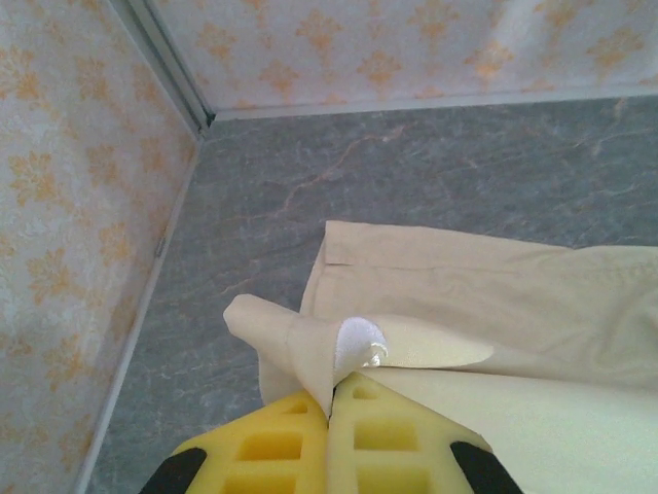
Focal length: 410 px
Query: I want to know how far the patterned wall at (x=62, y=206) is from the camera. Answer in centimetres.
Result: The camera is 41.4 centimetres from the patterned wall at (x=62, y=206).
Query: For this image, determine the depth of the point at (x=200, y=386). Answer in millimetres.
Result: I'd estimate 413 millimetres.
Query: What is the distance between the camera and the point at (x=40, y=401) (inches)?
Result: Roughly 15.5 inches.
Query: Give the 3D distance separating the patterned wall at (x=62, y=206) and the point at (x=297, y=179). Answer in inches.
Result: Roughly 10.4 inches.
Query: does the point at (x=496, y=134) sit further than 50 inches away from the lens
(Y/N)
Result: N
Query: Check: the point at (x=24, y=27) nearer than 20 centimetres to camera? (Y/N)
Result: N
